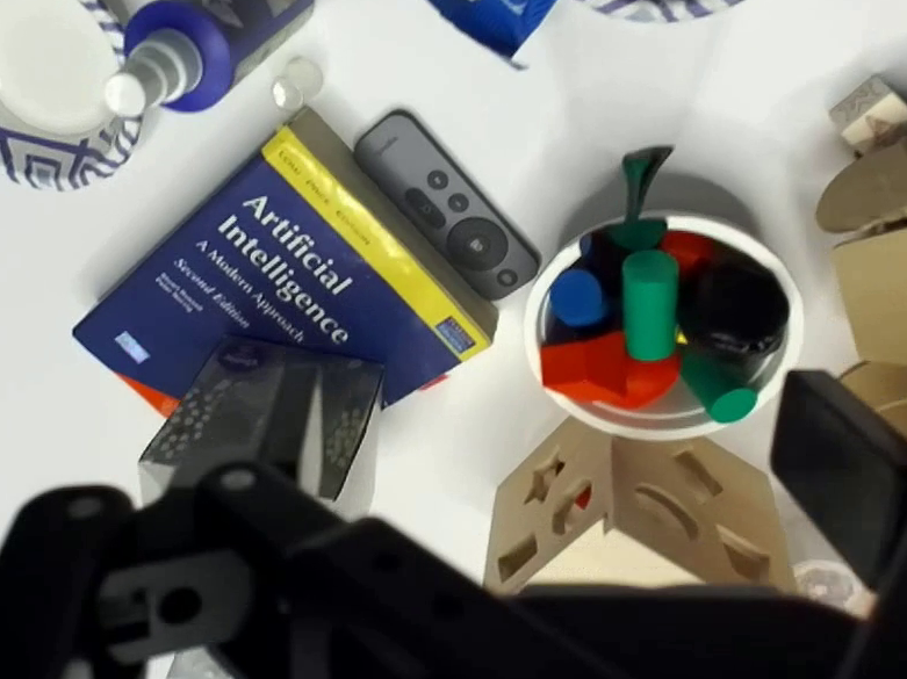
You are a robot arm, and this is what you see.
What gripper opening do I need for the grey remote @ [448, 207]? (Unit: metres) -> Around 0.046 metres
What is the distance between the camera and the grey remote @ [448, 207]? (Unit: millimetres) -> Around 530 millimetres
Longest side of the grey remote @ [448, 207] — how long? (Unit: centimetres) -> Around 13.8 centimetres
